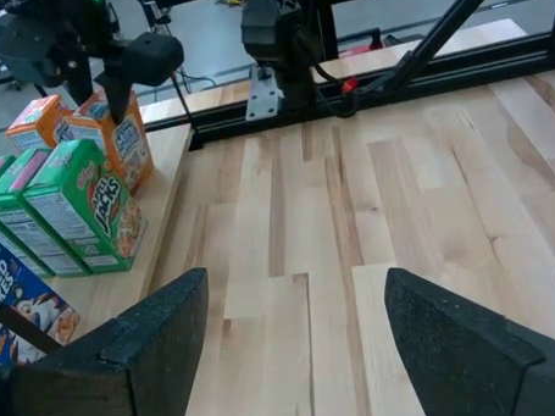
Are the camera and the surface at <477, 347> more than 30 mm apart?

yep

What's the depth of the surface at <498, 55> in this frame? Use a full sentence.

By my estimate, the surface at <498, 55> is 591 mm from the camera.

From the camera, how far is the surface at <482, 244>? Use a full sentence.

The distance from the camera to the surface at <482, 244> is 382 mm.

At what distance from the camera does the surface at <351, 76> appear? Use a full sentence.

The depth of the surface at <351, 76> is 626 mm.

